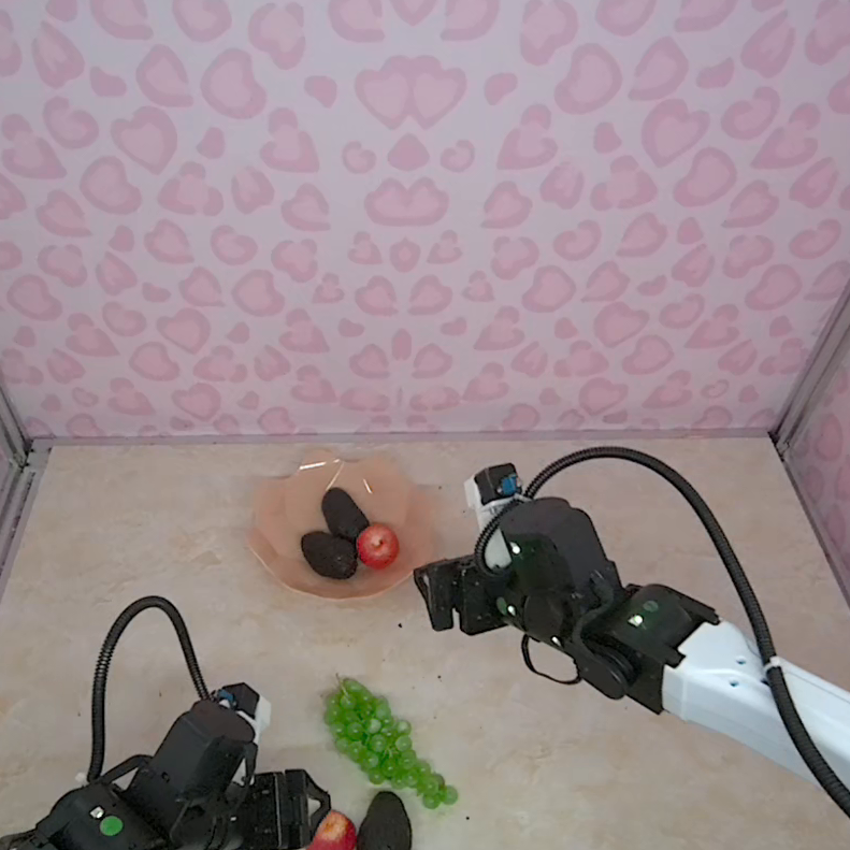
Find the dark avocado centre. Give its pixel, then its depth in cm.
(383, 847), 80.0 cm
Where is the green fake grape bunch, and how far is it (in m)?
(358, 719), 0.907 m
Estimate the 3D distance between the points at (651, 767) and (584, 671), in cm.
38.8
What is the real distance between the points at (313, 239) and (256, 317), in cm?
14.2
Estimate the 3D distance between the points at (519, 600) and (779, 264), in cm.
67.8
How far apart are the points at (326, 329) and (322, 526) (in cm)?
27.5
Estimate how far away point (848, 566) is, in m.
1.128
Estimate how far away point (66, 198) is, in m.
0.976
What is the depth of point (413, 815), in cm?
86.8
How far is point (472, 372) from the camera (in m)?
1.178
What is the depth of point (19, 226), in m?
0.999
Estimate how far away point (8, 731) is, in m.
0.945
